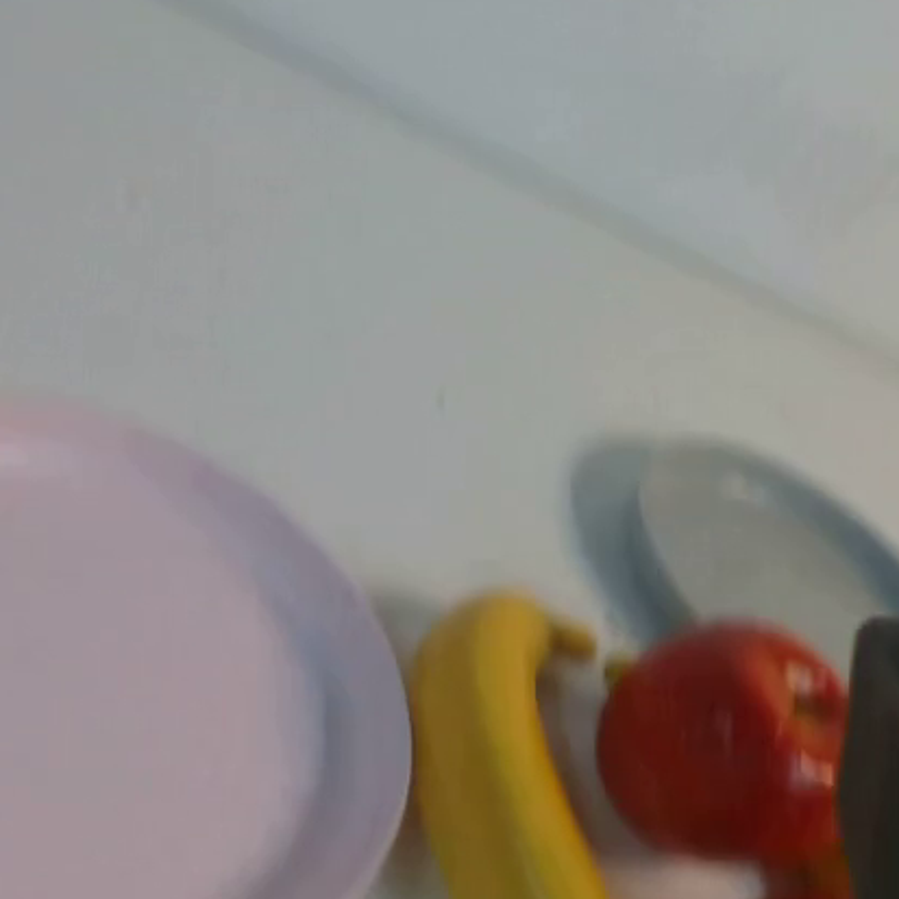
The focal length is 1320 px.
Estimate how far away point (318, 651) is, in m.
0.397
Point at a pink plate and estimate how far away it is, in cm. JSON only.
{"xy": [196, 693], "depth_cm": 36.3}
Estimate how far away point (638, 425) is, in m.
0.674
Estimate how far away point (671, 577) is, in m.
0.554
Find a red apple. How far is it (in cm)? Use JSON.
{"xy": [719, 741], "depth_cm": 35.8}
